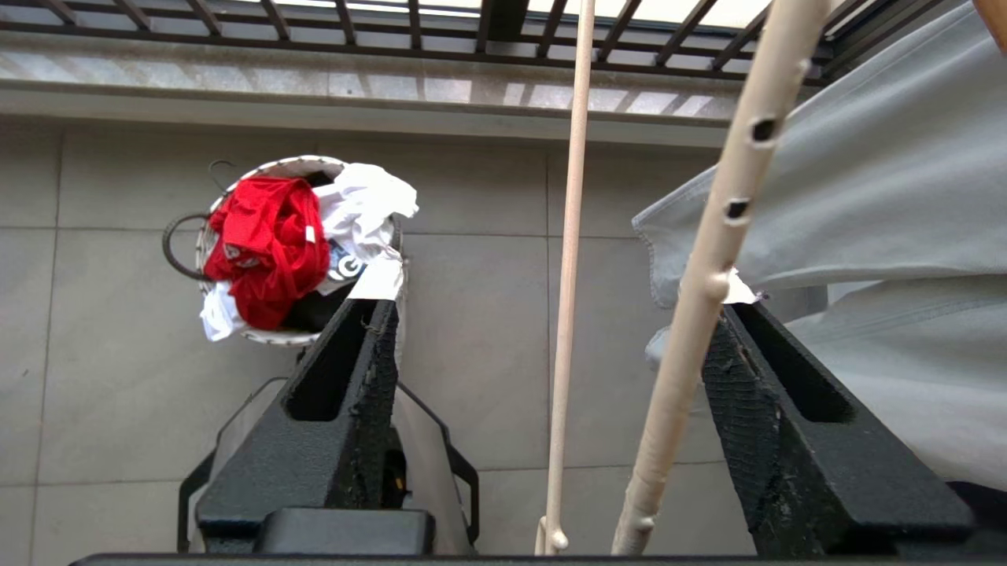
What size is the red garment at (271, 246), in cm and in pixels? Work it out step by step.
Actual span ≈ 21.2 cm
Opposite edges: (225, 202), (314, 288)
Apparent span = sqrt((314 - 225)^2 + (288 - 202)^2) = 124 px
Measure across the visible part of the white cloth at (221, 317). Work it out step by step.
Actual span ≈ 8.5 cm
Opposite edges: (211, 292), (228, 334)
Apparent span = sqrt((228 - 211)^2 + (334 - 292)^2) = 45 px
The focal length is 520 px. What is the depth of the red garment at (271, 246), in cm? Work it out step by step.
Distance from the camera = focal length * actual span / apparent span = 520 * 21.2 / 124 = 88.9 cm
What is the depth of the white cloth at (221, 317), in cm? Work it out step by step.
Distance from the camera = focal length * actual span / apparent span = 520 * 8.5 / 45 = 98.2 cm
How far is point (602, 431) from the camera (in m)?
1.330
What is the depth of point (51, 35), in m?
0.961
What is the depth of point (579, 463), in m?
1.321
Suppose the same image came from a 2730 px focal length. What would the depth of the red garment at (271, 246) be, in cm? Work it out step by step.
Distance from the camera = focal length * actual span / apparent span = 2730 * 21.2 / 124 = 466.7 cm
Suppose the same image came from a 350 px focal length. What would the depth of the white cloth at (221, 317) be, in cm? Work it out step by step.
Distance from the camera = focal length * actual span / apparent span = 350 * 8.5 / 45 = 66.1 cm
